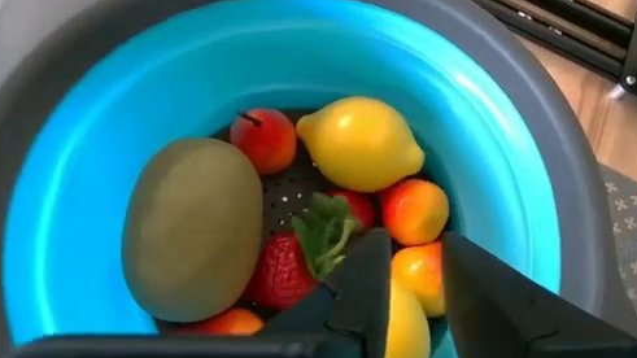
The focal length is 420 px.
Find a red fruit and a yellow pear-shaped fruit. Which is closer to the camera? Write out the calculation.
Red fruit: at (264, 135), depth ≈ 18.6 cm
Yellow pear-shaped fruit: at (408, 330), depth ≈ 15.2 cm
Comparison: 15.2 < 18.6
Closer: yellow pear-shaped fruit
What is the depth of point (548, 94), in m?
0.16
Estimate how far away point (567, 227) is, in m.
0.15
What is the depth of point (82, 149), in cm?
14.6
